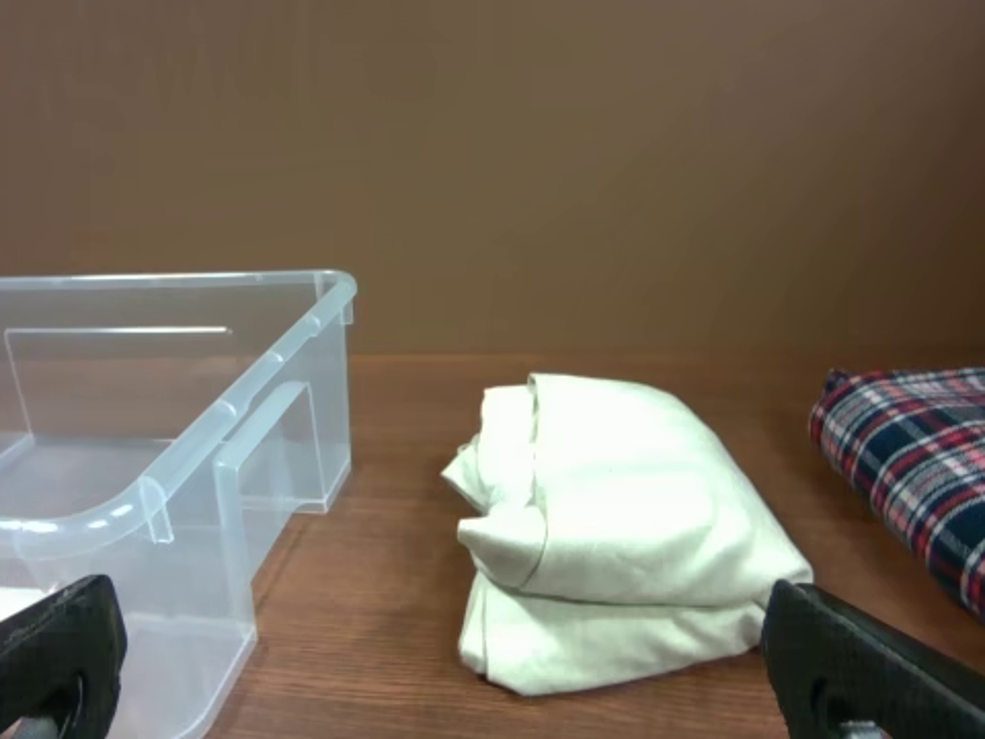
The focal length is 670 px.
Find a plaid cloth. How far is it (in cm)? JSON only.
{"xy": [969, 450], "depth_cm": 32.8}
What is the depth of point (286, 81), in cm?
54.1
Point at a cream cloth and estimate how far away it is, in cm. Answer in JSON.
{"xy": [633, 551], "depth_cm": 27.2}
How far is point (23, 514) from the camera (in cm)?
44.0
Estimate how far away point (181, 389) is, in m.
0.49
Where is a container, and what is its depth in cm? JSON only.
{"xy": [76, 428], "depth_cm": 52.6}
